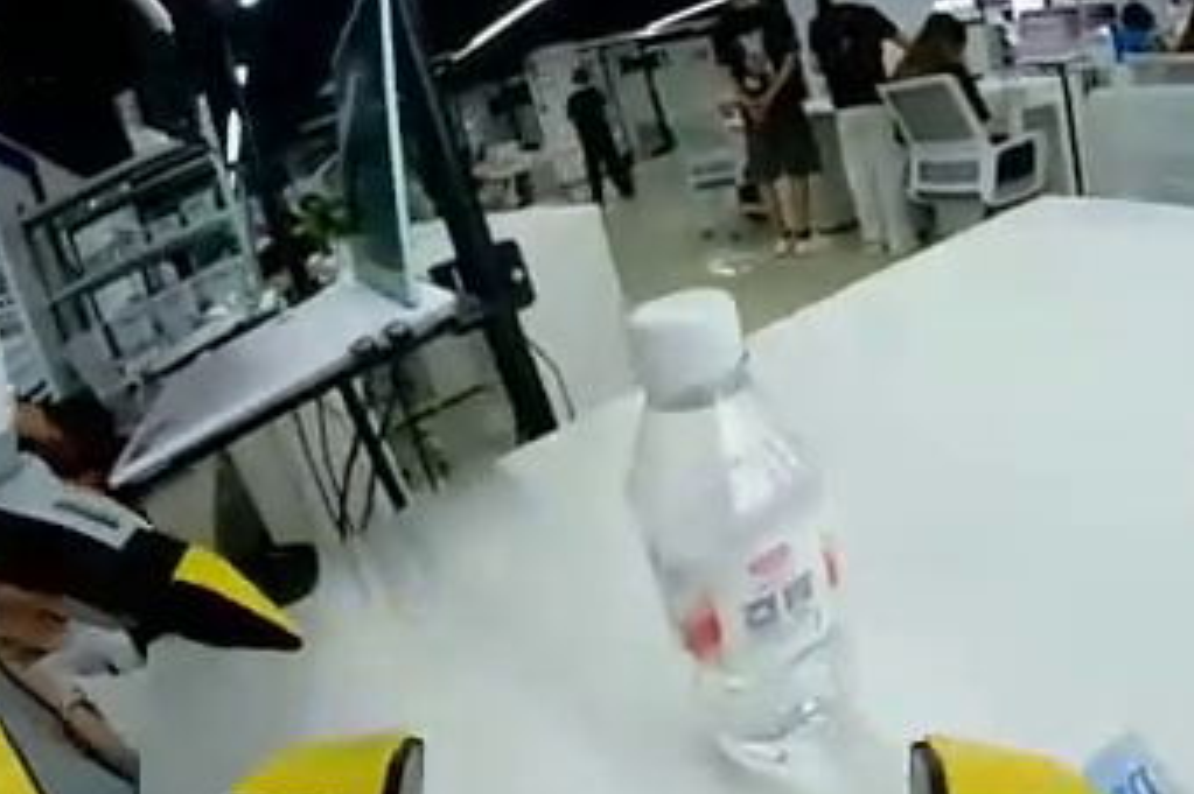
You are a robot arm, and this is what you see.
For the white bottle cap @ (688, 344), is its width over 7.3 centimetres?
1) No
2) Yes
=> 1
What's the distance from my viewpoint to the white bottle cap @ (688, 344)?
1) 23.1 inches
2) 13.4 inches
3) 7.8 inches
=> 3
